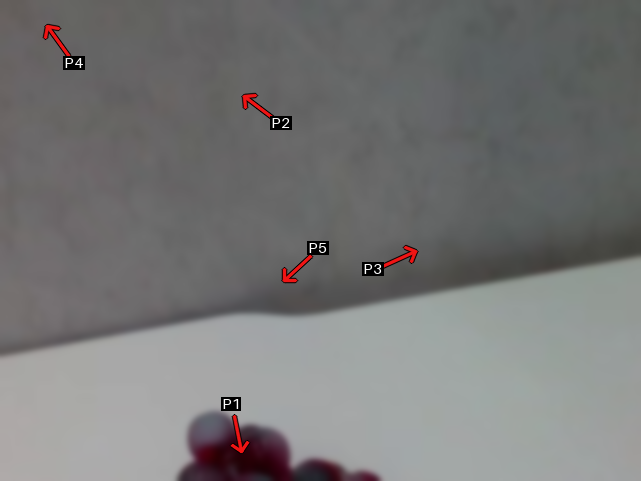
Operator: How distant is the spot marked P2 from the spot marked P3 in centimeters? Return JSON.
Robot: {"estimate_cm": 15.7}
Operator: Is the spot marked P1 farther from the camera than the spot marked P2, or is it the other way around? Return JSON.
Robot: {"estimate": "spot marked P2"}
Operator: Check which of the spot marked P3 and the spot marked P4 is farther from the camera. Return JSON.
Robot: {"estimate": "spot marked P3"}
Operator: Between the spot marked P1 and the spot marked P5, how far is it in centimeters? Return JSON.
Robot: {"estimate_cm": 27.0}
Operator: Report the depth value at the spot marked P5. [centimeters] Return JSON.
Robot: {"estimate_cm": 52.1}
